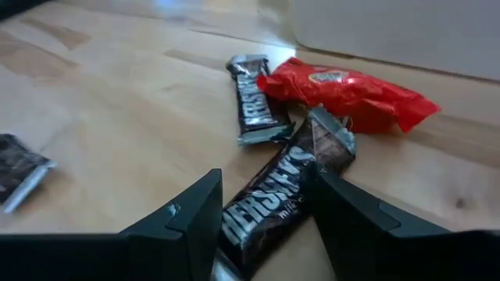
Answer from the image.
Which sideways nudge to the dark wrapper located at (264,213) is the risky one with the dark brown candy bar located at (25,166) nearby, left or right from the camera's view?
Left
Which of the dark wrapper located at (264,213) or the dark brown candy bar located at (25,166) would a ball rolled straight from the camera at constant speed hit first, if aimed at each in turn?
The dark wrapper
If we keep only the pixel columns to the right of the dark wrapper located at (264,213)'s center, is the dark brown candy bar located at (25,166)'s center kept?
No
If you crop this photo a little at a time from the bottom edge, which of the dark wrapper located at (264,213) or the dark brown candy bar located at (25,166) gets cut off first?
The dark wrapper
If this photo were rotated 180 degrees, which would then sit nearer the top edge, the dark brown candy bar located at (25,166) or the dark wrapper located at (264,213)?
The dark wrapper
